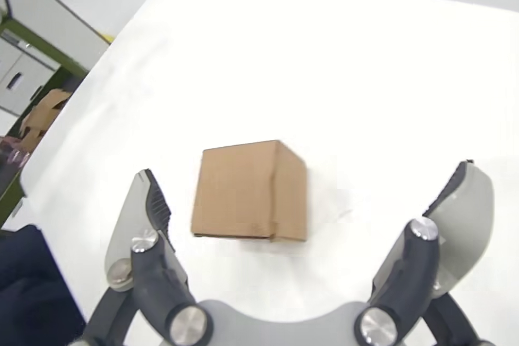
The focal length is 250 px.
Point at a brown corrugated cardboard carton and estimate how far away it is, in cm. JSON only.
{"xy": [36, 123], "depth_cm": 82.0}
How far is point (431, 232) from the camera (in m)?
0.07
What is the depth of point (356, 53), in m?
0.32
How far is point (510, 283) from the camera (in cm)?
18.6
